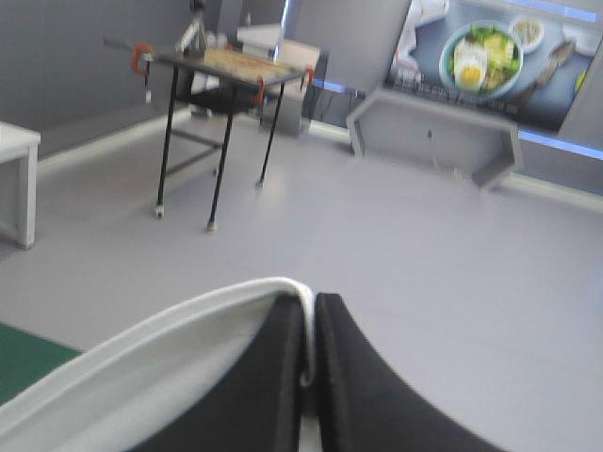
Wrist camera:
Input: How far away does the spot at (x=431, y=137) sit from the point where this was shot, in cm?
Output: 282.7 cm
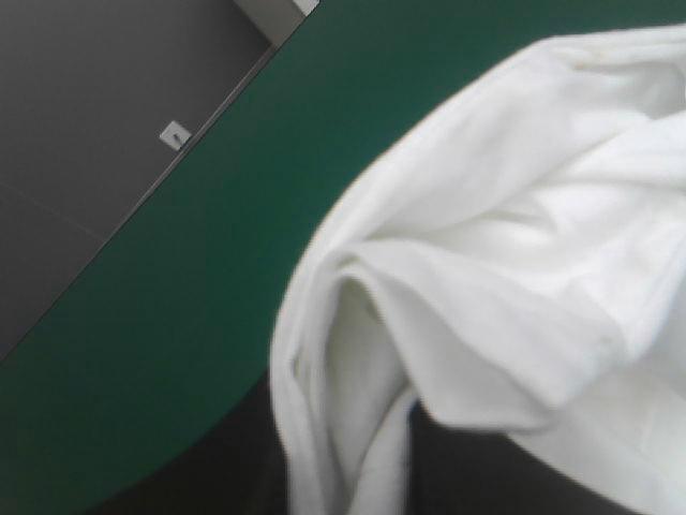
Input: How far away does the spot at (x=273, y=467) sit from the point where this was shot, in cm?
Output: 7.1 cm
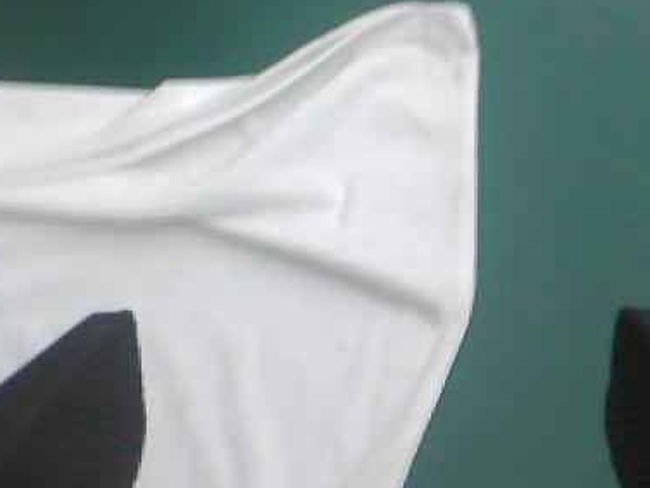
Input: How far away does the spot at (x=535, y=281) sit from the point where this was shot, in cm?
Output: 42.0 cm
